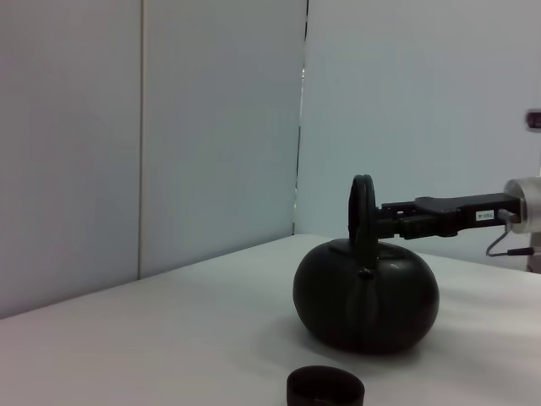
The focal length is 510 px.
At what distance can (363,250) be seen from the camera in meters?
0.441

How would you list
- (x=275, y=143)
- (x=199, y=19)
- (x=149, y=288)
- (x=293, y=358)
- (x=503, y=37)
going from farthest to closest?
(x=275, y=143), (x=503, y=37), (x=199, y=19), (x=149, y=288), (x=293, y=358)

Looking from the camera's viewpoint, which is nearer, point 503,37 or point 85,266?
point 85,266

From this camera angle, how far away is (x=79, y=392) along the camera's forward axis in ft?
1.228

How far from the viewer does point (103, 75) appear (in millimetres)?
563

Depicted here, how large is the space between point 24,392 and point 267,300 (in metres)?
0.282

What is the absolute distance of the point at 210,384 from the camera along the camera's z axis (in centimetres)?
39.3

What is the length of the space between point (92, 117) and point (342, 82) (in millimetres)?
495

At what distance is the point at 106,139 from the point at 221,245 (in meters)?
0.275

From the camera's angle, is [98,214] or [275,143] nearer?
[98,214]

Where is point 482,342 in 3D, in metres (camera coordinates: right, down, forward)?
(0.209, 0.133, 0.500)

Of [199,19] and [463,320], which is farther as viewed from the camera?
[199,19]

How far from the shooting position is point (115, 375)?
401 mm

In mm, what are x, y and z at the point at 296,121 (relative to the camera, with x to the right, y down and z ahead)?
(58, -154, 944)

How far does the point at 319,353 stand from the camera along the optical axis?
45.8 cm

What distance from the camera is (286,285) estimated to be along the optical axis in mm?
654

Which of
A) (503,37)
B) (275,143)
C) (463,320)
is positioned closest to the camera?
(463,320)

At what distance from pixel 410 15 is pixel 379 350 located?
0.603m

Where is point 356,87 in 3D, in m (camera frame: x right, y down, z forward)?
(0.160, -0.205, 0.902)

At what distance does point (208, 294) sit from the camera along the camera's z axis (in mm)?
602

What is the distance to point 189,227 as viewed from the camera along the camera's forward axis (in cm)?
72.1

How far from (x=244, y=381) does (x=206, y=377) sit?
3.0 cm

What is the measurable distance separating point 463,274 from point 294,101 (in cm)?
41.0
